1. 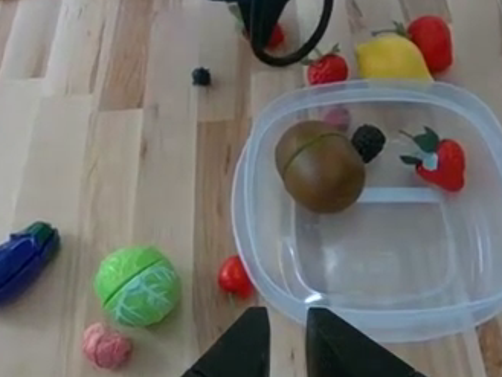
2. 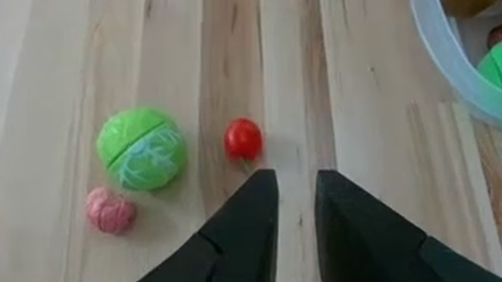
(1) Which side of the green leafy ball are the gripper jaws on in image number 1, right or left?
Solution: right
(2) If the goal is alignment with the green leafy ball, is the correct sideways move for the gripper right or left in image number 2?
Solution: left
